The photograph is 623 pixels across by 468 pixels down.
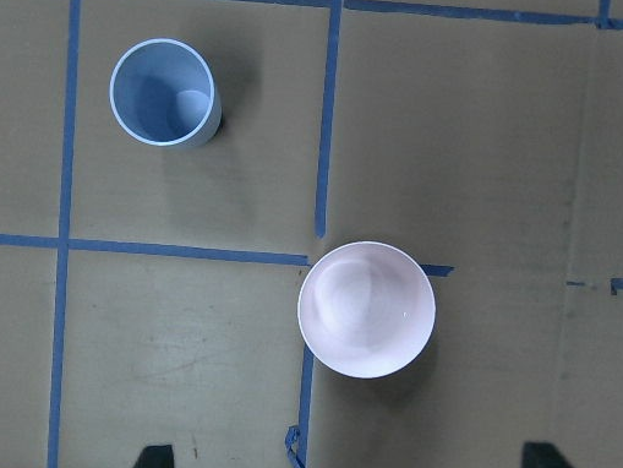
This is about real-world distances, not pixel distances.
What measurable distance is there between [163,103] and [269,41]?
0.113 metres

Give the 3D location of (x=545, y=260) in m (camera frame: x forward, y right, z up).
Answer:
(0.532, 0.219, -0.025)

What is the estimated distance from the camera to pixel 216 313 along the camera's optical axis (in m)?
0.535

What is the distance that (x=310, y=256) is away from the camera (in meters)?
0.533

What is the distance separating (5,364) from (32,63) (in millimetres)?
286

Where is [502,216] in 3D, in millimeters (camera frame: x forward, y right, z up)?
(530, 178, 17)

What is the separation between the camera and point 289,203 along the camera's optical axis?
531 mm

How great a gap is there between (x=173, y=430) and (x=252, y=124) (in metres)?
0.302

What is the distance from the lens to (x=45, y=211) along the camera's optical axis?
0.531 meters

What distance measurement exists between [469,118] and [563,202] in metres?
0.118

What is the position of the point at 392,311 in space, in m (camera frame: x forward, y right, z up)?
(0.527, 0.075, -0.073)

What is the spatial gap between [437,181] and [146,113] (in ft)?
0.882

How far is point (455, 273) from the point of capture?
0.533 metres

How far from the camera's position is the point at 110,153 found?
0.529 m

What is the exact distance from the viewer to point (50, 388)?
53.9cm

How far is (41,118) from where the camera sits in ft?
1.730

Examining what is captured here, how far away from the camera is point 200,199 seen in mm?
531

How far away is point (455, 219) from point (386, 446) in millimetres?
227
